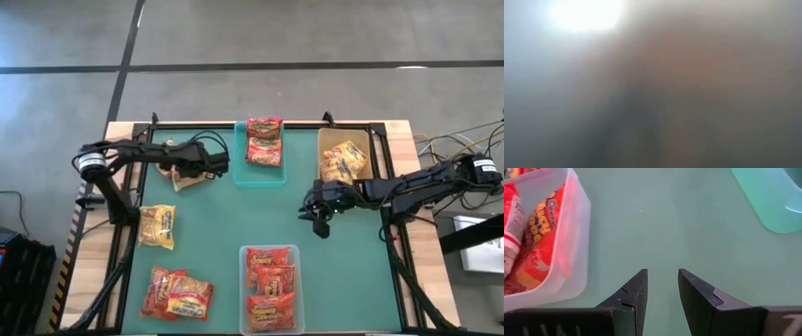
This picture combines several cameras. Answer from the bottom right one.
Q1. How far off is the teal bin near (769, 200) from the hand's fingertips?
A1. Around 14.1 cm, I'd say.

